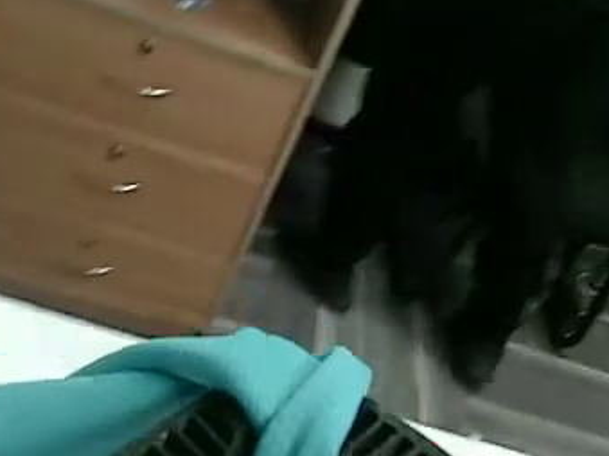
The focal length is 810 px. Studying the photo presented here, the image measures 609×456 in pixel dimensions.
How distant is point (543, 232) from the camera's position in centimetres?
170.2

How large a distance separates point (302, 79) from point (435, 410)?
79.5 centimetres

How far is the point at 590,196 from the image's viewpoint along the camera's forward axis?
1.840 m

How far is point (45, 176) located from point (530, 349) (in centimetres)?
124.1

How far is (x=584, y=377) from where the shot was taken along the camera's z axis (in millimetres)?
2001

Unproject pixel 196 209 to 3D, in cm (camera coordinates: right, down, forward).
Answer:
(-19.3, -3.3, 146.5)

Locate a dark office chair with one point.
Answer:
[595, 110]

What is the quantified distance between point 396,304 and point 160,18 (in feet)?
3.146

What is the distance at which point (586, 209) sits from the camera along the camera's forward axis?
1.822 m

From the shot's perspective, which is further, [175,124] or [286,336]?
[286,336]

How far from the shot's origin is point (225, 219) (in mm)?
1478

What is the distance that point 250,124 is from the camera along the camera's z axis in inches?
54.08

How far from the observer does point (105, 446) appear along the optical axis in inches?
5.45

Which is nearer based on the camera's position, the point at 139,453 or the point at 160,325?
the point at 139,453

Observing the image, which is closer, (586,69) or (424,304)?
(586,69)

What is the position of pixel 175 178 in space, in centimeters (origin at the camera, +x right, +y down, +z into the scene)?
(-22.5, -8.5, 142.9)

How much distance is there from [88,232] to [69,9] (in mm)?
407

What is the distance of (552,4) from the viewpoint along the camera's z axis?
1.437 m
